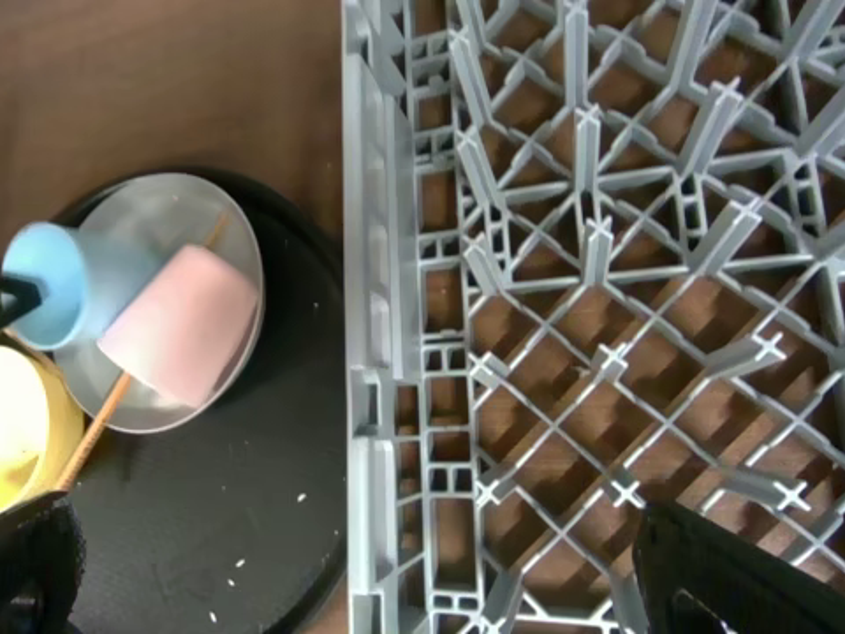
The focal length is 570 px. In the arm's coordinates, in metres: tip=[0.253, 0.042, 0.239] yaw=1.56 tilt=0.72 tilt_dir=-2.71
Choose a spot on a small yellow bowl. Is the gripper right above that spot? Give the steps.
Small yellow bowl: at (6, 414)
Where the gripper would land: (503, 465)
Offset right in the image ≈ -0.365 m
Offset up in the image ≈ 0.029 m
Image right, in the arm's axes = (cos(yaw), sin(yaw)) = (cos(1.56), sin(1.56)) = (0.011, 1.000)
Image up, in the arm's axes = (-sin(yaw), cos(yaw)) = (-1.000, 0.011)
Move = offset right × image right + offset up × image up = -0.365 × (0.011, 1.000) + 0.029 × (-1.000, 0.011) = (-0.033, -0.365) m
Target = tip + move = (0.253, 0.042) + (-0.033, -0.365) = (0.220, -0.323) m
Length of the move = √((-0.033)² + (-0.365)²) = 0.366 m
Lined up (within 0.02 m)? 0.366 ≥ 0.02, so no
